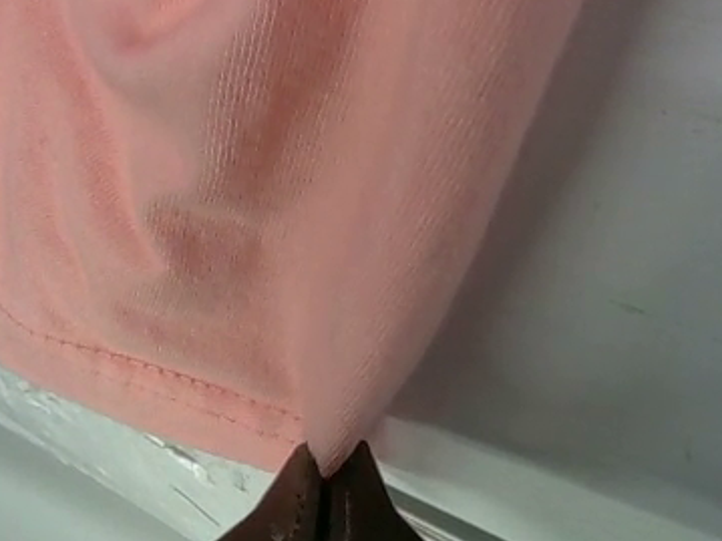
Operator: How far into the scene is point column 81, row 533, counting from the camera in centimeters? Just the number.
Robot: 39.3
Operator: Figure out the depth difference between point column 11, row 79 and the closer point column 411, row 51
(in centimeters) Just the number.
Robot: 4.2
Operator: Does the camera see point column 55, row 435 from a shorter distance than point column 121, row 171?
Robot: no
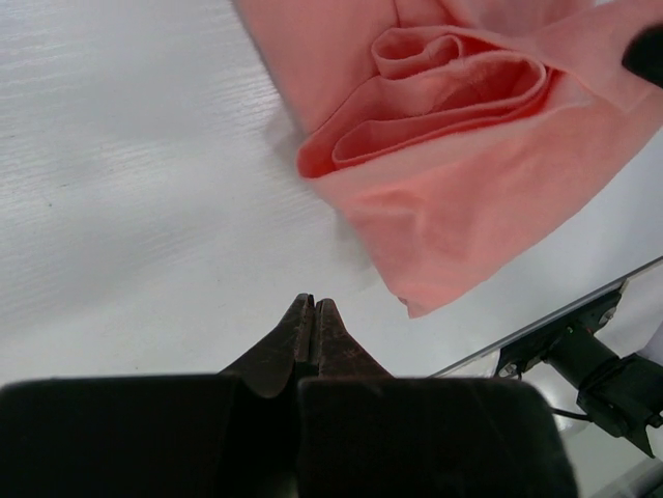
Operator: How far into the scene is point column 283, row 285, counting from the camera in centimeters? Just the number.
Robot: 25.9
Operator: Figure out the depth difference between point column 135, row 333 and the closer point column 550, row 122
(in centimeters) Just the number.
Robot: 6.6
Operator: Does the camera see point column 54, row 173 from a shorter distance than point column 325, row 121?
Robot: yes
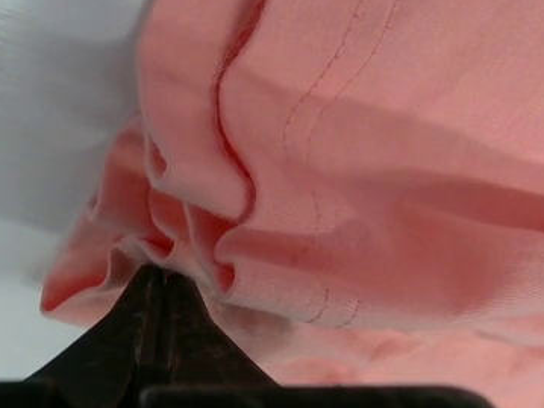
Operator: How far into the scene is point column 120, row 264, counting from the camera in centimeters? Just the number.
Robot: 13.5
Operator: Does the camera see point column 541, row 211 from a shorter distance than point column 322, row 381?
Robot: yes
